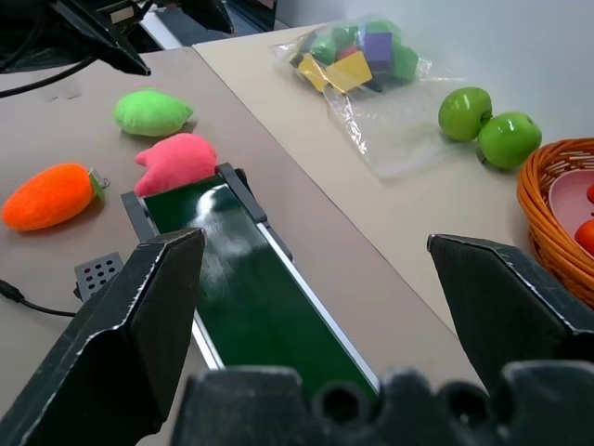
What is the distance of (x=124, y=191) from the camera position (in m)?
0.436

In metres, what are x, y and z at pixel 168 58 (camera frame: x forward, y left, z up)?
(0.688, 0.232, 0.304)

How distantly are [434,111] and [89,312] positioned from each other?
0.634 metres

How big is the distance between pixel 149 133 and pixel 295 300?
32.9cm

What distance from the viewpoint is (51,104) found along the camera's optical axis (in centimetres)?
54.6

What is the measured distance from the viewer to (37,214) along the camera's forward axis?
1.207 ft

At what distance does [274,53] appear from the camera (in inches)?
26.71

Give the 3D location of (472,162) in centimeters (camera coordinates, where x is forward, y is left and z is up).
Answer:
(53.2, -26.1, 8.4)

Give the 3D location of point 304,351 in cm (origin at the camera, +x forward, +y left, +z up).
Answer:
(25.1, -0.9, -8.9)

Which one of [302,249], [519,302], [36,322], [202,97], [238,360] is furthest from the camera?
[202,97]

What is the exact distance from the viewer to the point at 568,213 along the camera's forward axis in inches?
16.32

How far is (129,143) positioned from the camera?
50.2cm

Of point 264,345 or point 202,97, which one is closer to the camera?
point 264,345

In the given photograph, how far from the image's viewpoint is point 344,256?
0.397 m

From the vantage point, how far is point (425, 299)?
1.186 feet

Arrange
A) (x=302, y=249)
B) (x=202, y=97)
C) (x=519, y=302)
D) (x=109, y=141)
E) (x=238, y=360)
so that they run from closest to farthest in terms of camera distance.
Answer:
(x=519, y=302), (x=238, y=360), (x=302, y=249), (x=109, y=141), (x=202, y=97)

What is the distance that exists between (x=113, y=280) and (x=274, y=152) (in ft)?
1.512

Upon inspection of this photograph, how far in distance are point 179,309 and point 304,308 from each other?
0.667 feet

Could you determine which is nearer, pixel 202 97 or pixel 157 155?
pixel 157 155

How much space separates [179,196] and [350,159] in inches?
10.21

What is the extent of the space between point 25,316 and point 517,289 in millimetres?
376

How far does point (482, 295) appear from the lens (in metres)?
0.078

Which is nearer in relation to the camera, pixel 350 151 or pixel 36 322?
pixel 36 322
